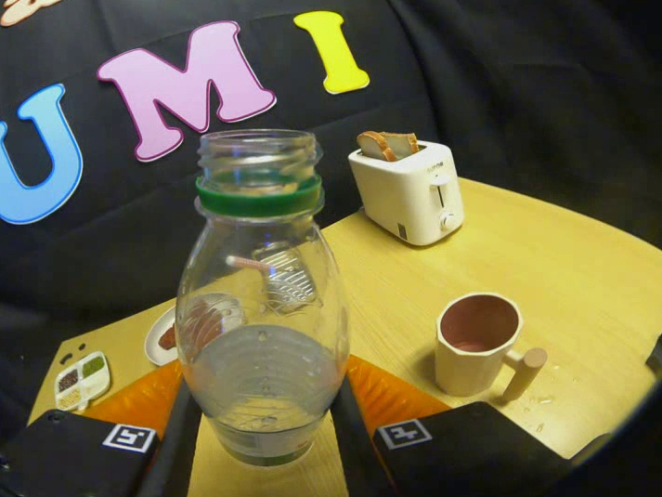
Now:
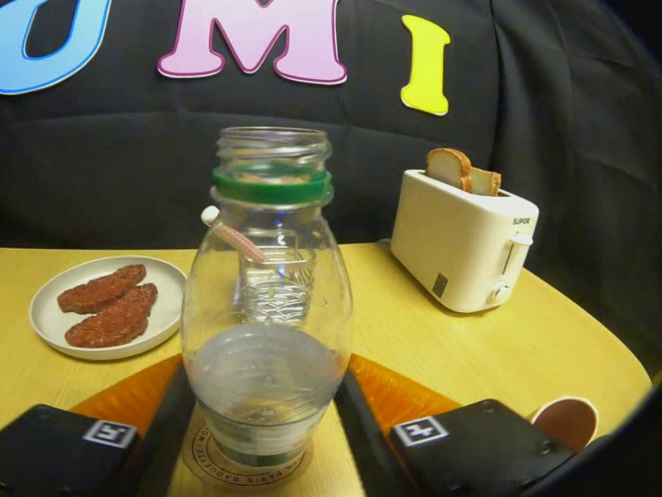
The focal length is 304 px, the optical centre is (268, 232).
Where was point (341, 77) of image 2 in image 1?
[272, 100]
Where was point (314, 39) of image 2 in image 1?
[236, 79]
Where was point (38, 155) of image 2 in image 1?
[86, 251]
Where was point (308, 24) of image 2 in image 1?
[226, 69]
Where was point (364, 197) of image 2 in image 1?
[335, 181]
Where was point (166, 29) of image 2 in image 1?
[124, 124]
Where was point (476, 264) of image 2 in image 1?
[416, 210]
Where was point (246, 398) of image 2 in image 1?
moved
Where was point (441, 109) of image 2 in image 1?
[363, 81]
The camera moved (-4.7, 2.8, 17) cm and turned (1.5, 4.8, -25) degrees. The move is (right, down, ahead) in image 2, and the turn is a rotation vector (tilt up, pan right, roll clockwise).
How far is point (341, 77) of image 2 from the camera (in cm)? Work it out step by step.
Match in image 1: (272, 100)
Lens distortion: too large to triangulate
Estimated depth ≈ 51.1 cm
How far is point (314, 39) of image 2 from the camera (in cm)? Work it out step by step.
Match in image 1: (236, 79)
Lens distortion: too large to triangulate
Estimated depth ≈ 46.7 cm
